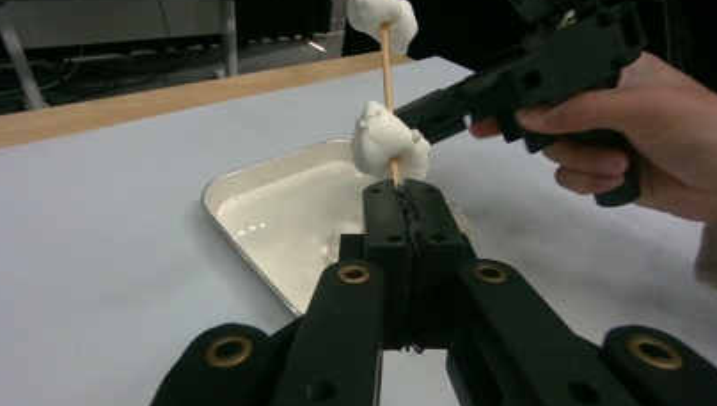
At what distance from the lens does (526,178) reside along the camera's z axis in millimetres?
372

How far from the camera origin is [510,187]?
0.36m

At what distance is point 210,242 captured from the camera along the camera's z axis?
0.25 meters

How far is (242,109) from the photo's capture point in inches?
15.72

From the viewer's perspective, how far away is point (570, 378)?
4.9cm

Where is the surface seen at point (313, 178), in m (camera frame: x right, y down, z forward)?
(-0.037, -0.021, 0.319)

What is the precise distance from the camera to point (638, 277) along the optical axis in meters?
0.28

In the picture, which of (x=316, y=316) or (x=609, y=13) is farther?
(x=609, y=13)

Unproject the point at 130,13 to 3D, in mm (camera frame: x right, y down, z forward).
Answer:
(-873, -727, 1467)

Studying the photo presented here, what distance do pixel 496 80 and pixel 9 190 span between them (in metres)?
0.32

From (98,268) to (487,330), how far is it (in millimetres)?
239

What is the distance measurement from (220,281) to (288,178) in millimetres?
109

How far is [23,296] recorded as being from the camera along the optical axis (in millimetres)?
205

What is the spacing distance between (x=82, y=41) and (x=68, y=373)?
166.1 centimetres

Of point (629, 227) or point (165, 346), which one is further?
point (629, 227)

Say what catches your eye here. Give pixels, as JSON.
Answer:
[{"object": "thin wooden skewer", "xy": [387, 71]}]

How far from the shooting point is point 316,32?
8.129 feet

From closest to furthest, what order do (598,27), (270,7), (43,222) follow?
(598,27) → (43,222) → (270,7)
